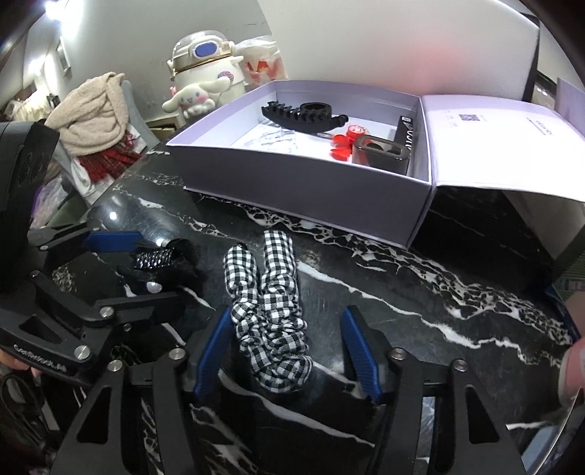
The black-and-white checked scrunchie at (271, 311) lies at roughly 10.6 cm from the camera.
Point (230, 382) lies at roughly 10.9 cm from the camera.
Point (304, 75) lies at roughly 25.6 cm from the camera.
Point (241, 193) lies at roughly 18.4 cm from the camera.
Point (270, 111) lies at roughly 25.9 cm from the camera.
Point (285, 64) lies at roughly 24.5 cm from the camera.
